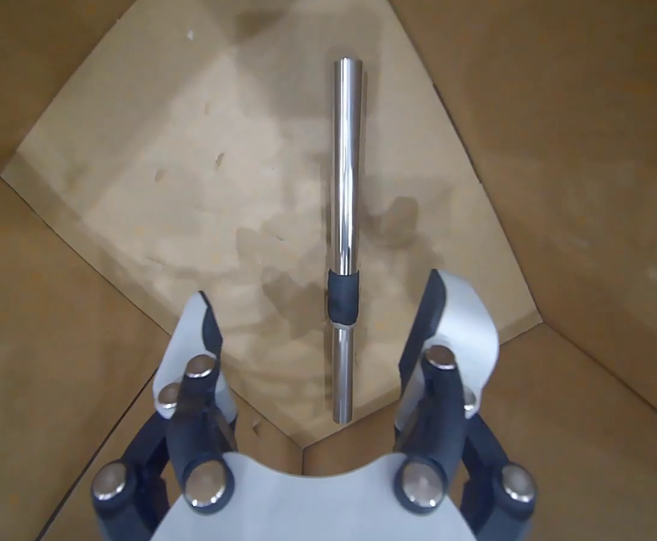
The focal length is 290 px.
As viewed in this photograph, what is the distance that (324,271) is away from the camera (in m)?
0.181

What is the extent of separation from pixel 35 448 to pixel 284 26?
21.0 cm

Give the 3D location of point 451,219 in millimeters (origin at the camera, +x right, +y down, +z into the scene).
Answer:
(72, -28, 171)

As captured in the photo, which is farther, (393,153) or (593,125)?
(393,153)

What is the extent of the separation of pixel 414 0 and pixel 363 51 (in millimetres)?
32

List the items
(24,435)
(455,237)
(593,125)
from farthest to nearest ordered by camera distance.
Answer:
(455,237), (24,435), (593,125)

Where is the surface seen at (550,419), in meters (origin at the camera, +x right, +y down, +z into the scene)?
(0.121, 0.082, 0.152)

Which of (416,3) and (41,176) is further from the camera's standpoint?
(41,176)

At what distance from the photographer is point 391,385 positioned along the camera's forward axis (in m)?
0.216

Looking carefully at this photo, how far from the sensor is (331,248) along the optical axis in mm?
162

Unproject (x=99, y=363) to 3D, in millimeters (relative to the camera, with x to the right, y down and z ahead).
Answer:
(-119, 49, 145)

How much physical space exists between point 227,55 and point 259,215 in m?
0.081

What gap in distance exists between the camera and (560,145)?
9.2 centimetres

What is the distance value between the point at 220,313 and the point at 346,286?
87 mm

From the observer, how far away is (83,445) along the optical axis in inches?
4.65

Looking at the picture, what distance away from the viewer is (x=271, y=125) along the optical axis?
150mm

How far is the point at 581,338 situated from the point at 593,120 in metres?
0.133

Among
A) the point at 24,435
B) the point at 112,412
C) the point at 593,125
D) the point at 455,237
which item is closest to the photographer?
the point at 593,125

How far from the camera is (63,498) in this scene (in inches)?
4.06

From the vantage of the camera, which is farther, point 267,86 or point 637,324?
point 267,86

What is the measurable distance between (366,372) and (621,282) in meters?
0.155

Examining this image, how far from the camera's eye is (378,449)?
7.79 inches

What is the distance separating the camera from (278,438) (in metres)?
0.226
